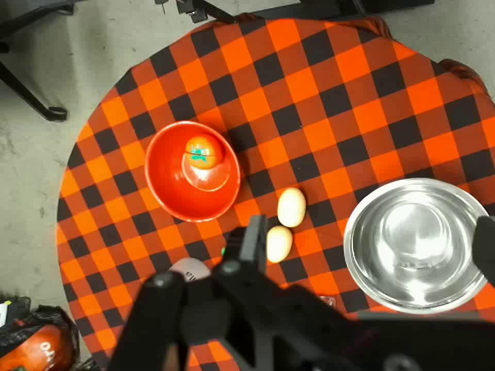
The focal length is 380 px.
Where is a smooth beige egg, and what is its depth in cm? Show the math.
Pixel: (291, 210)
Opposite edges: (291, 187), (291, 226)
Size in pixels = 226 - 187 = 39 px
True size: about 6.1 cm
Distance = focal length * true size / size in pixels = 380 * 6.1 / 39 = 59.4 cm
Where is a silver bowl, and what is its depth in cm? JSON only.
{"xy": [410, 227], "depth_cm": 57.3}
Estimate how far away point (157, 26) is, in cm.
129.9
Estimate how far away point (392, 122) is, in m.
0.552
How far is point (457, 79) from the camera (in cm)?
51.5
